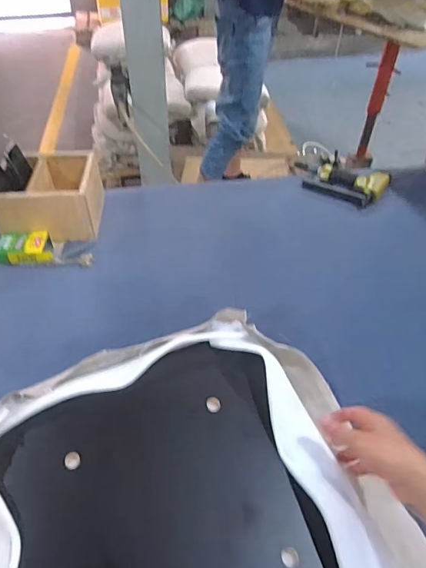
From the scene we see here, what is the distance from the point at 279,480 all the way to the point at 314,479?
0.151 ft

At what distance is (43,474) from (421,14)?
146.5 centimetres

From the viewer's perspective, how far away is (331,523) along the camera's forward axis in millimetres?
518

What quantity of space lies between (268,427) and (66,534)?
0.991ft

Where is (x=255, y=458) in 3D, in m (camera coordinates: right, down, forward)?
(0.058, 0.245, 0.602)

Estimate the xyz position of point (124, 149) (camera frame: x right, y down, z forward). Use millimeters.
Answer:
(-494, -740, 2322)

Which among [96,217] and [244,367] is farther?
[96,217]

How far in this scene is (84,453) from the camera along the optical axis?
601mm

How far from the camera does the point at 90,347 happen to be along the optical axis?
2.672 ft

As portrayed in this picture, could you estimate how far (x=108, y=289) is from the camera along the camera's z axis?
89.0 centimetres

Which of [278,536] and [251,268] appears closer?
[278,536]

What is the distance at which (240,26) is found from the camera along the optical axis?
1326 mm

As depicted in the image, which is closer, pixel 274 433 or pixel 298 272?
pixel 274 433

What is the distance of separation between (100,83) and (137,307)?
206.0cm

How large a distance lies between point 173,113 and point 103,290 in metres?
1.901

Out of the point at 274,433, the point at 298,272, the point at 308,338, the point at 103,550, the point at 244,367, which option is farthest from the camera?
the point at 298,272

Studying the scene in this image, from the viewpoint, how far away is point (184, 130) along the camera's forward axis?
2.536 m

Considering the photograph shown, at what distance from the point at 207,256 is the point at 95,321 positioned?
0.946 ft

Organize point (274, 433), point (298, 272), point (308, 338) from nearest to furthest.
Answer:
1. point (274, 433)
2. point (308, 338)
3. point (298, 272)

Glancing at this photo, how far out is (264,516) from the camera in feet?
1.810

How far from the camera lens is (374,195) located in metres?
1.094

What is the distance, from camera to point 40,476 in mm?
575

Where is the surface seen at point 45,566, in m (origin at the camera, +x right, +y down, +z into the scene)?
(-0.203, 0.341, 0.503)
